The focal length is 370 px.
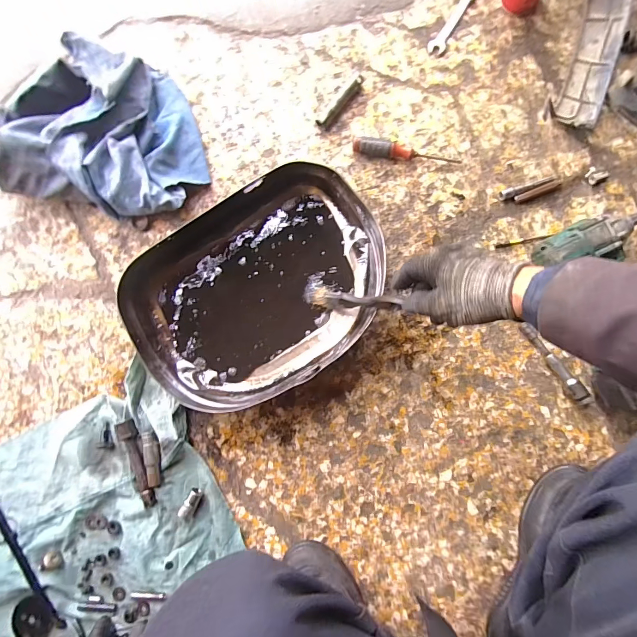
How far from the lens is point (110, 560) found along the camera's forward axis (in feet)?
1.78

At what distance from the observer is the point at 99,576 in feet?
1.78

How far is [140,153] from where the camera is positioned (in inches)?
21.33

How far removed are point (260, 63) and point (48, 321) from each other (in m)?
0.54

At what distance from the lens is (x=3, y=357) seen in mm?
586

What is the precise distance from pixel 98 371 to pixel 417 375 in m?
0.49

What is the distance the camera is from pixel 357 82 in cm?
56.3

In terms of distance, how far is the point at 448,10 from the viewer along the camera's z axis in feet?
1.90

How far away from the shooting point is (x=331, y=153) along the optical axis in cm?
57.2

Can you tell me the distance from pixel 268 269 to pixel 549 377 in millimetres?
434

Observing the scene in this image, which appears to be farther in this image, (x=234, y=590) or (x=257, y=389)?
(x=257, y=389)

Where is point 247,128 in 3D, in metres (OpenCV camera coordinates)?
(-0.114, -0.304, 0.589)

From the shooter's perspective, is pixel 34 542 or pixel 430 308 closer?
pixel 430 308

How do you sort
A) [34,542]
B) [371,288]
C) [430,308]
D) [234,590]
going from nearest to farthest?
[234,590] → [430,308] → [371,288] → [34,542]

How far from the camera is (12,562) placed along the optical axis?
21.43 inches

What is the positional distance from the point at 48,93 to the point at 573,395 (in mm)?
855

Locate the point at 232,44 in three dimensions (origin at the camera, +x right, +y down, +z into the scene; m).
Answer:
(-0.140, -0.447, 0.603)

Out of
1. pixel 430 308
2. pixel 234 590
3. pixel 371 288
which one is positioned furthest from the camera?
pixel 371 288

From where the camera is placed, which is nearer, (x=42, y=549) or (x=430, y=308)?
(x=430, y=308)

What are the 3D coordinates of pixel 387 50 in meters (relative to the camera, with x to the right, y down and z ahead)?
(0.108, -0.422, 0.580)

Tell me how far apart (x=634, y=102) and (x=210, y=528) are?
0.85 meters

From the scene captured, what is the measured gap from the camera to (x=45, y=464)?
1.852 ft

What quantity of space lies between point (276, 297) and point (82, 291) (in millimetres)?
314
